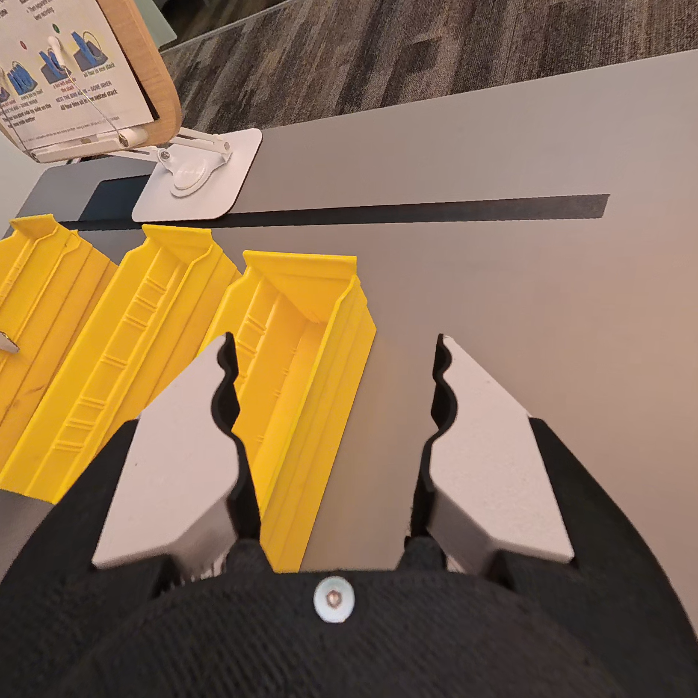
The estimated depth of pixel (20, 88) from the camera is 39 centimetres.
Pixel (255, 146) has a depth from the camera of 52 centimetres.
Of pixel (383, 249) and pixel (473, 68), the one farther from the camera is pixel (473, 68).
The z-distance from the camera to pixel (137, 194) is 61 centimetres.
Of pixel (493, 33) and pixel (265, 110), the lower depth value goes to pixel (493, 33).
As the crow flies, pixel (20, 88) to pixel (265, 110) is 186 centimetres.
